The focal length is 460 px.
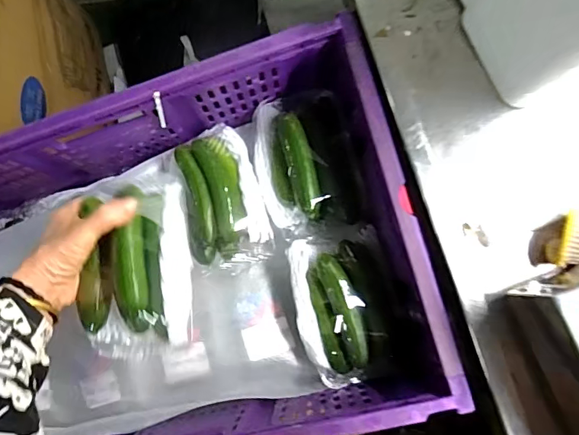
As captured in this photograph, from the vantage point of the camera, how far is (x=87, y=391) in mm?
579

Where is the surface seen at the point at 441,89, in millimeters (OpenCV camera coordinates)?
(136, -116, 464)

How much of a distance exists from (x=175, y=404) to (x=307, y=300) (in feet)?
0.739

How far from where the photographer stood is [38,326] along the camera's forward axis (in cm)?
36.6

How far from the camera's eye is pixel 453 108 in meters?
0.464

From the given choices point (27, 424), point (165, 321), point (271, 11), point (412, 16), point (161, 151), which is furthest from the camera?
point (271, 11)

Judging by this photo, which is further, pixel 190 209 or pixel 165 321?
pixel 190 209

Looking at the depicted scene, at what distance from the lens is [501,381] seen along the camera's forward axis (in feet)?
1.375

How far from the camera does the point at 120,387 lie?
0.569 m

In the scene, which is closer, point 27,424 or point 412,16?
point 27,424

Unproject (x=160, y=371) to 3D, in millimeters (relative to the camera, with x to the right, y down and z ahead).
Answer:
(-171, 203, 578)

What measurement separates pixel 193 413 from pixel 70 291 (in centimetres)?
26.0

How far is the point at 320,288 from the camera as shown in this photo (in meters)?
0.532

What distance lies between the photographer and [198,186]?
55.5 centimetres

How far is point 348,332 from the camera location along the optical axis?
0.516 m

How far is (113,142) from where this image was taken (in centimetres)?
57.6

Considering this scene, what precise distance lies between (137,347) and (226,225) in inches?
7.06

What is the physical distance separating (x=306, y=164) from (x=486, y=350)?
261 mm

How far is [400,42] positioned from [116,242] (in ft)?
1.068

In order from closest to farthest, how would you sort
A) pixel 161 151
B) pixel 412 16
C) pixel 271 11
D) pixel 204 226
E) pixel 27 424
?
pixel 27 424, pixel 412 16, pixel 204 226, pixel 161 151, pixel 271 11

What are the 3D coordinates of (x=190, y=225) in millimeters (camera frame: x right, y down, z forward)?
(-124, 11, 559)

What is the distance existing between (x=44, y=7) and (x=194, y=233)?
727mm
